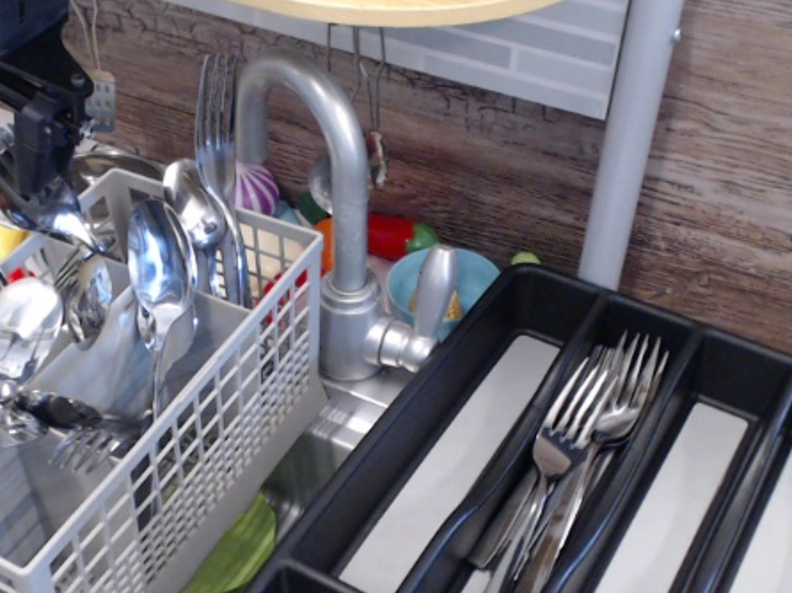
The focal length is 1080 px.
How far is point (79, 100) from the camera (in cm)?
44.5
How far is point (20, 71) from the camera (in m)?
0.440
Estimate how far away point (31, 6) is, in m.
0.440
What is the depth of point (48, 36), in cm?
45.6
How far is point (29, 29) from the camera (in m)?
0.447
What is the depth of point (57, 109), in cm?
45.4
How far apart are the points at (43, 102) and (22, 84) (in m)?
0.020
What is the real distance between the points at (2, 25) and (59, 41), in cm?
2.9
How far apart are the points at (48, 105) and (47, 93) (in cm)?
0.5
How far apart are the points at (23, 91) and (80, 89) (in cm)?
3.6
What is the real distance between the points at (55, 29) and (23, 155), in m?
0.055
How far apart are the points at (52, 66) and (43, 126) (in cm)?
2.5
